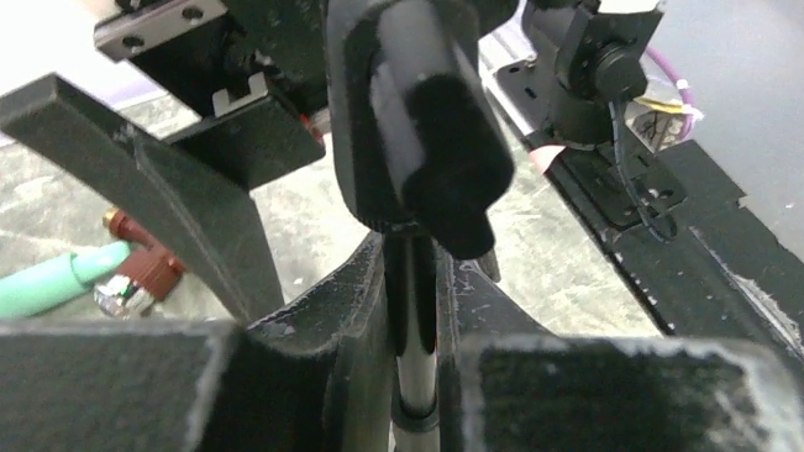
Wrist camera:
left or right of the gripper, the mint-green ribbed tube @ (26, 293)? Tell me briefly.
Left for the mint-green ribbed tube @ (26, 293).
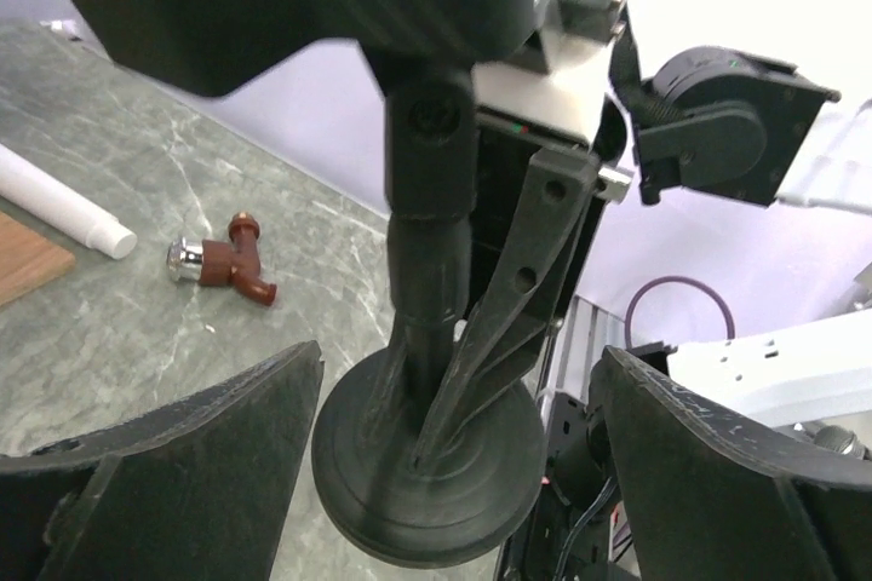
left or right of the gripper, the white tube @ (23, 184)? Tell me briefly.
Left for the white tube @ (23, 184).
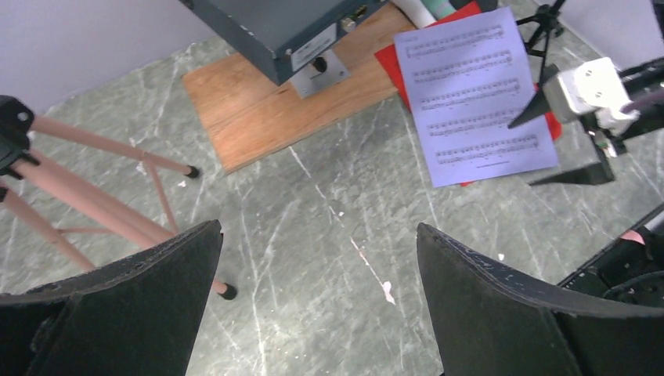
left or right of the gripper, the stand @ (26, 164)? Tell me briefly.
Left for the stand @ (26, 164).
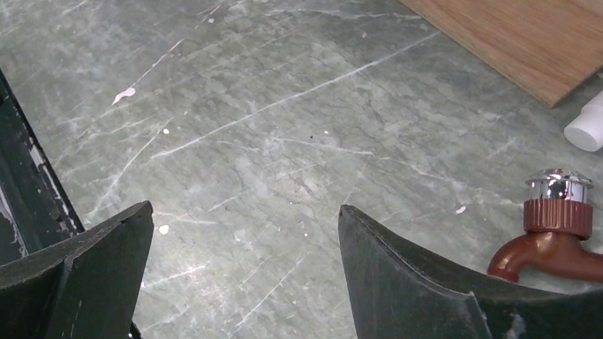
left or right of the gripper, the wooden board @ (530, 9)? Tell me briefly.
Right for the wooden board @ (530, 9).
